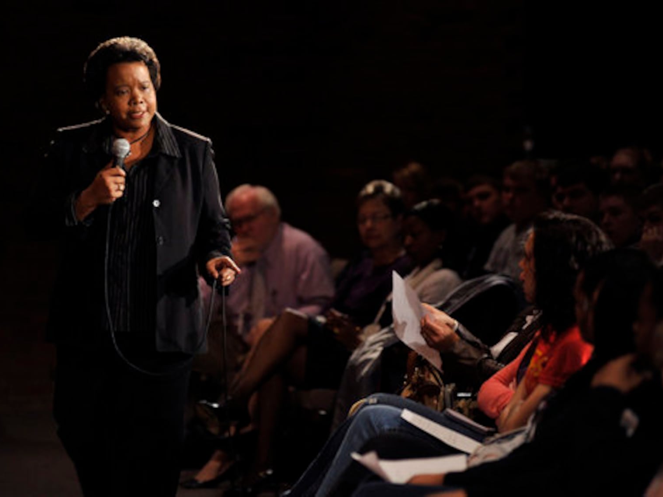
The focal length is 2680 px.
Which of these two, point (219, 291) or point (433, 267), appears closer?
point (219, 291)

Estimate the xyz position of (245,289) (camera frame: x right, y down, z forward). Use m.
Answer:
(-0.38, 0.18, 11.97)

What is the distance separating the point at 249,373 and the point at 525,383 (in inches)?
158

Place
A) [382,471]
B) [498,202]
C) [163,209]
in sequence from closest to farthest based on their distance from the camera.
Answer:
[382,471], [163,209], [498,202]

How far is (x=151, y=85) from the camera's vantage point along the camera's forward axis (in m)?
7.00

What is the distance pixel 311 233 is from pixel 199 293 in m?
8.16

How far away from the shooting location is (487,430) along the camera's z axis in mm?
6910

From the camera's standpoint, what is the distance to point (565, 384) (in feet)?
18.6

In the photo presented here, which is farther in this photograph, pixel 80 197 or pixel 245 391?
pixel 245 391

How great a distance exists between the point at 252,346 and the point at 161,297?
442cm

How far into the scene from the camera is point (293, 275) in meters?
12.0

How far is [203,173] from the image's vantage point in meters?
7.20

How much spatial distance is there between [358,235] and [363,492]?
9.58 metres

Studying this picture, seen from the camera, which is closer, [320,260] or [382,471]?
[382,471]

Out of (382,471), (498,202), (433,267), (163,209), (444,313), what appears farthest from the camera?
(498,202)

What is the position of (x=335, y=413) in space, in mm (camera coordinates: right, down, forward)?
(15, 622, 10070)

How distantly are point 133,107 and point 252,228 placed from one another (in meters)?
5.14

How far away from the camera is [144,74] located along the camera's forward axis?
6965 mm

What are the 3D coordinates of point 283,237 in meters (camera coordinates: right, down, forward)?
(-0.22, -0.05, 12.14)

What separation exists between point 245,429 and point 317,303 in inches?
45.7

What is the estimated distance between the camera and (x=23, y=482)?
34.4 feet

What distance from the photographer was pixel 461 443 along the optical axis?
263 inches

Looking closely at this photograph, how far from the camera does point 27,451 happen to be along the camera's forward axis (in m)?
11.7
